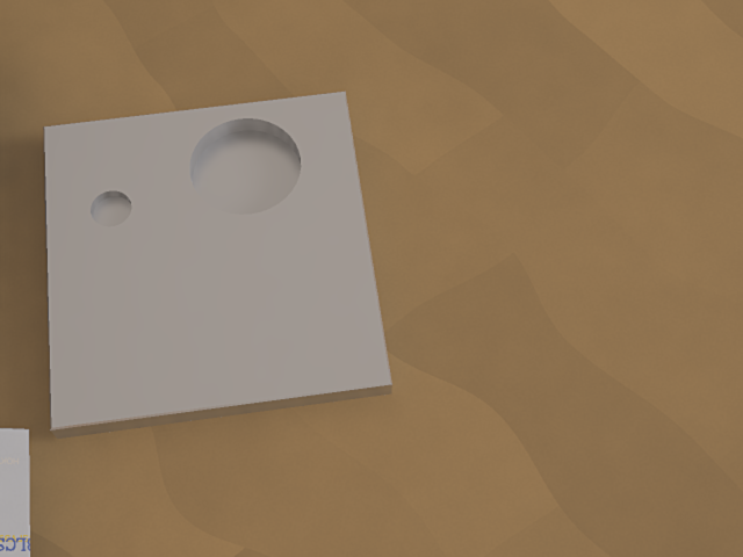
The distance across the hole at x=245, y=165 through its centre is 0.03 metres.
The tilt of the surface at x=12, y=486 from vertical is 59°.
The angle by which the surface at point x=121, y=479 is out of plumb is 90°.
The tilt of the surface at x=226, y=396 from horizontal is 0°.
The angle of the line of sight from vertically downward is 25°.
